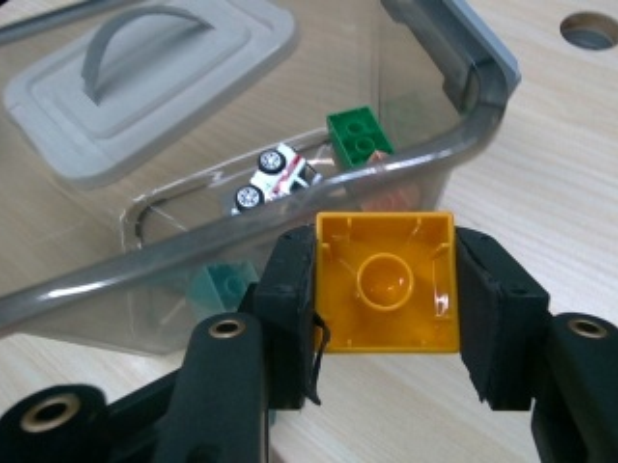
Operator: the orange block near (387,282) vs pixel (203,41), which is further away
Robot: pixel (203,41)
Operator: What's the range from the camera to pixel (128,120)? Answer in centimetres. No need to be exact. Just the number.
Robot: 35
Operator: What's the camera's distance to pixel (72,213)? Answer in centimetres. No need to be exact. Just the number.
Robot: 33
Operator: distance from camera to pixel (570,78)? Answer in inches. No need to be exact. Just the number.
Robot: 12
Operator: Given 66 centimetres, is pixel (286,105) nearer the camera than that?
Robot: Yes
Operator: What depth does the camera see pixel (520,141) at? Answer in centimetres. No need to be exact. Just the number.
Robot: 29
